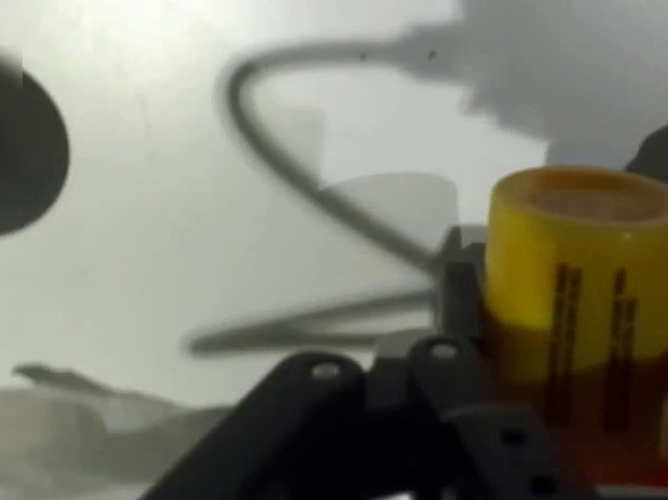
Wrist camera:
* **farther target (the yellow cup located at <591, 285>, point <479, 195>):** point <479, 195>
* **closest to lens, point <196, 471> or point <140, 386>:** point <196, 471>
* **point <161, 16> depth value (inches):** 9
* **estimated 3D distance, point <366, 216> to the yellow cup located at <591, 285> (inches):** 5
